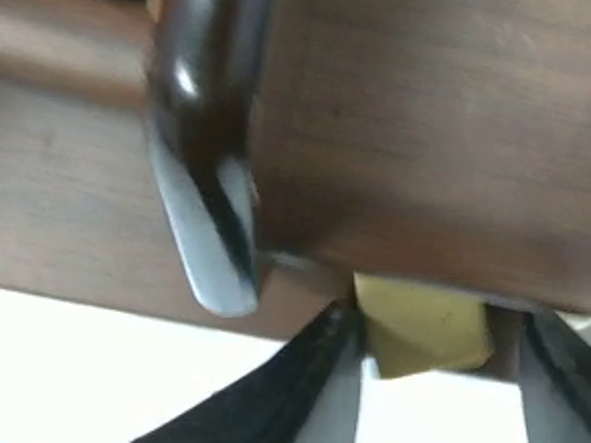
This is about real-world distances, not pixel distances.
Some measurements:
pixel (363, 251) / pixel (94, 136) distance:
0.07 m
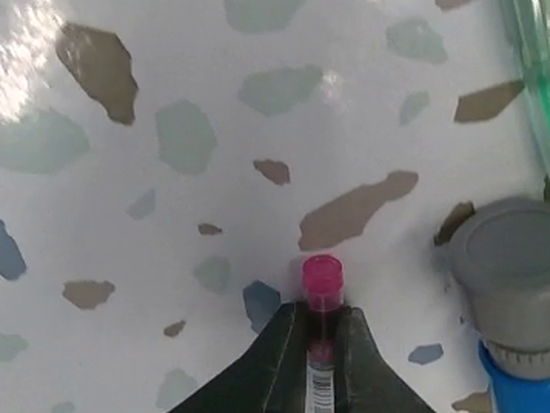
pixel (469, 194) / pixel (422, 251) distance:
0.02 m
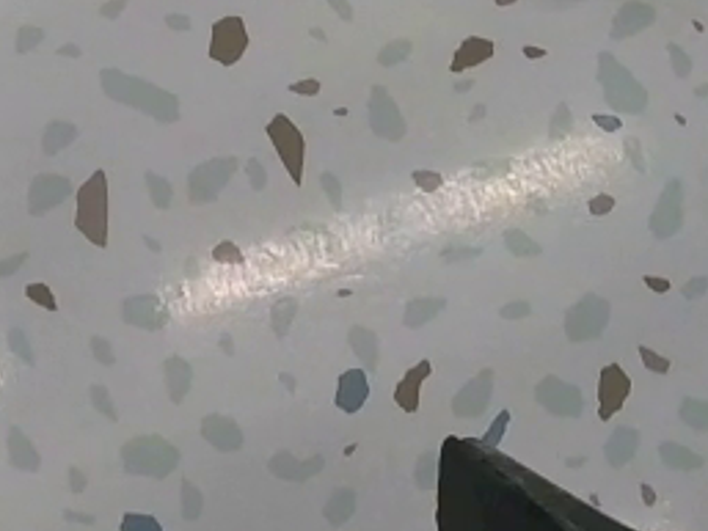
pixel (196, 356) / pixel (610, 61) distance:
0.19 m
